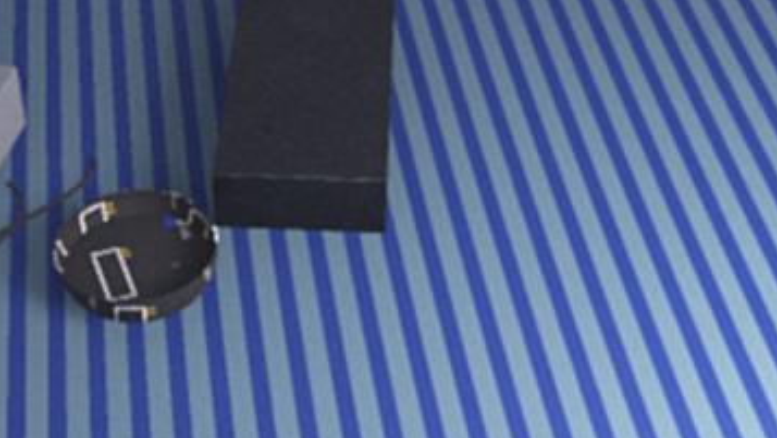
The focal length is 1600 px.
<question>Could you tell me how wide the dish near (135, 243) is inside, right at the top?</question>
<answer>Around 11.7cm</answer>
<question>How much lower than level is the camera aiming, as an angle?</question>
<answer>Around 43 degrees</answer>
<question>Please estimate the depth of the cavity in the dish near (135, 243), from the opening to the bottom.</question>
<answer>Around 2.1cm</answer>
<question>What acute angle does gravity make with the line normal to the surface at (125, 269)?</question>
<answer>Around 0 degrees</answer>
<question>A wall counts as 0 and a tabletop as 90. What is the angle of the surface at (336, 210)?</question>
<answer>Around 0 degrees</answer>
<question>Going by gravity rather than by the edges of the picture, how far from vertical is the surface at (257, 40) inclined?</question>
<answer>Around 90 degrees</answer>
